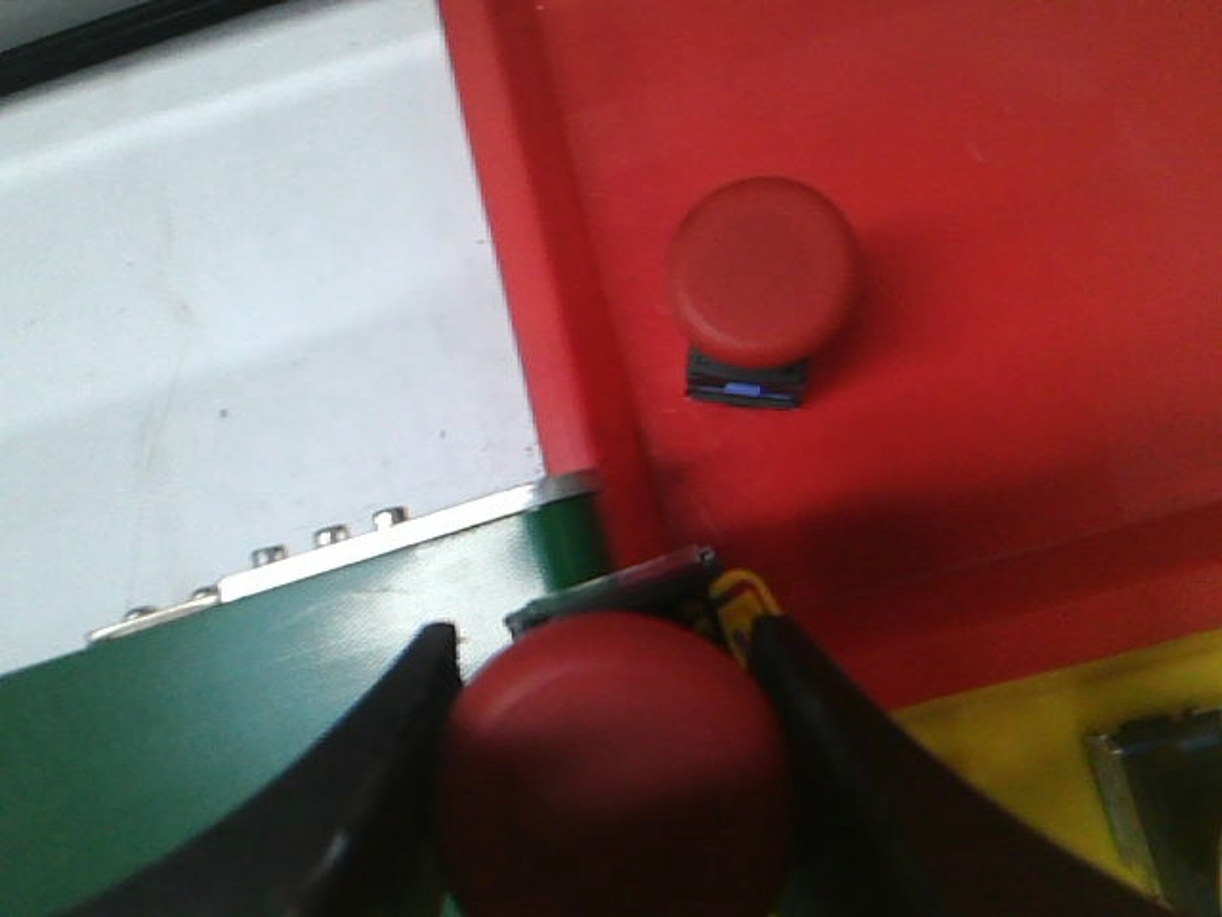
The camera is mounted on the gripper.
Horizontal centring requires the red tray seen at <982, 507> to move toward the left.
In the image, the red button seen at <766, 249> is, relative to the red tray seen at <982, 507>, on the left.
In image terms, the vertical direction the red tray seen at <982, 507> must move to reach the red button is up.
